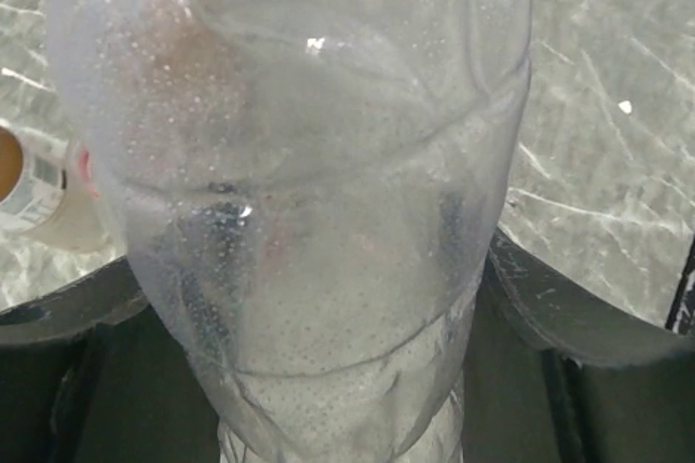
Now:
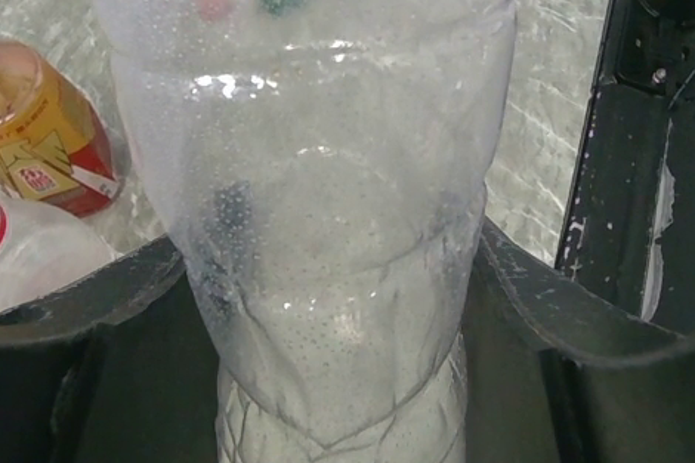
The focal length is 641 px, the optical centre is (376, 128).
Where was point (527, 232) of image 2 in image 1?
[664, 202]
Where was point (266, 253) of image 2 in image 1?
moved
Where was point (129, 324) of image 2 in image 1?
on the gripper
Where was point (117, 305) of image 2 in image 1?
on the gripper
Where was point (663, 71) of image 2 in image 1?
out of view
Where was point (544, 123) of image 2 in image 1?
out of view
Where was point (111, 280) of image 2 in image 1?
on the gripper
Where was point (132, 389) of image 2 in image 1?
on the gripper
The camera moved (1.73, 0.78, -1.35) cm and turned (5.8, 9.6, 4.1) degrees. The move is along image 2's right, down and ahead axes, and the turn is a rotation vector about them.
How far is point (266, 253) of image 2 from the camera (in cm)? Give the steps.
In image 1: it moved, so can't triangulate
Depth ≈ 7.8 cm
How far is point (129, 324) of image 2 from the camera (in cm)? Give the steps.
In image 1: it moves with the camera, so can't triangulate
Depth ≈ 7.4 cm
